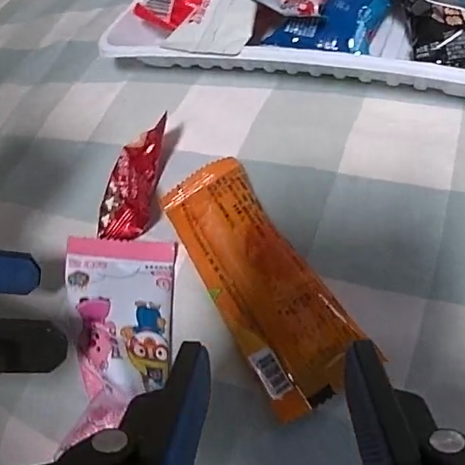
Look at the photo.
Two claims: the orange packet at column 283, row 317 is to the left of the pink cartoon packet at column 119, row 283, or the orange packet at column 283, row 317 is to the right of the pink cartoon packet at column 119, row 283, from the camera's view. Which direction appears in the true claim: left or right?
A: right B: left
A
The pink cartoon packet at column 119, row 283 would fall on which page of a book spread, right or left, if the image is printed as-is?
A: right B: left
B
